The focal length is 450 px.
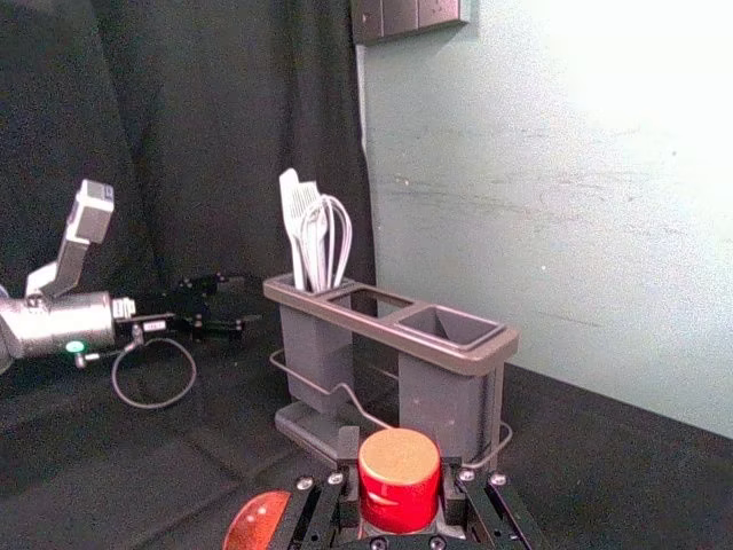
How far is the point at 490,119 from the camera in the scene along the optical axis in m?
0.828

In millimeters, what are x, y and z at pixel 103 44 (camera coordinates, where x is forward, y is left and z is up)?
(761, 447, 396)

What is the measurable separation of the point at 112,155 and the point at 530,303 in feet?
2.692

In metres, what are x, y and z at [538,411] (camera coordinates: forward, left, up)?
(0.488, -0.188, -0.148)

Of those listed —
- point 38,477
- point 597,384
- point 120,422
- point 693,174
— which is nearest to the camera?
point 38,477

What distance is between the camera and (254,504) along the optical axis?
0.345 m

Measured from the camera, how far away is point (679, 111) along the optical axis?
0.632 meters

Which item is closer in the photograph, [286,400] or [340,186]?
[286,400]

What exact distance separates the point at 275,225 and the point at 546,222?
58.2 centimetres

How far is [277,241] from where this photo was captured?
3.457 ft

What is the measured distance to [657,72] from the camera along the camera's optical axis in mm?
637

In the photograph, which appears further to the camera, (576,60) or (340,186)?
(340,186)

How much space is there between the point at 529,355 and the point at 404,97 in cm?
59.0

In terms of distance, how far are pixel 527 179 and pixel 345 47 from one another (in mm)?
488

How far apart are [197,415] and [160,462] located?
72mm

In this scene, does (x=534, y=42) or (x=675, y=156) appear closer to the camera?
(x=675, y=156)

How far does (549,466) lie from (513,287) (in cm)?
51.1

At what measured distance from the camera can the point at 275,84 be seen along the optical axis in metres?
0.941

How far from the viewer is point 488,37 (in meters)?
0.791

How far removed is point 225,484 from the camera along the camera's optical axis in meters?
0.407

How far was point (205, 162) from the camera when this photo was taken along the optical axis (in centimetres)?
91.7

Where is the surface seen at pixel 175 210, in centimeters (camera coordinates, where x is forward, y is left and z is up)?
(91.3, 38.6, 13.4)

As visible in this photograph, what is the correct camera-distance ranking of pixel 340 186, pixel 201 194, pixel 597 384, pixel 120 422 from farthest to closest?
pixel 340 186, pixel 201 194, pixel 597 384, pixel 120 422
